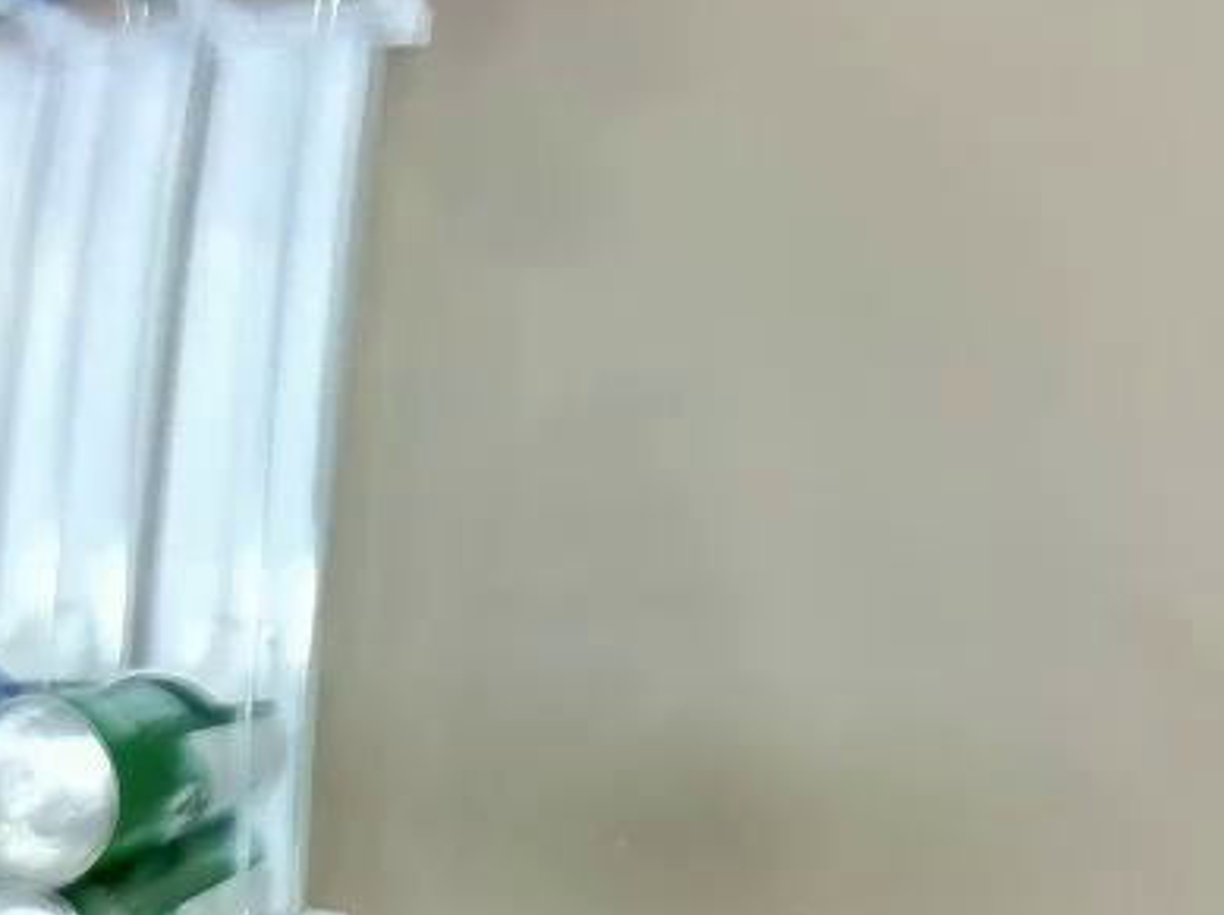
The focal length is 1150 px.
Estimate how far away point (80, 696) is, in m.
0.30
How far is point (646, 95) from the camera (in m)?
0.40
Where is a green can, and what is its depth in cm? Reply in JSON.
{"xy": [86, 775], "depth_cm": 28.6}
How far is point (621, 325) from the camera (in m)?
0.40
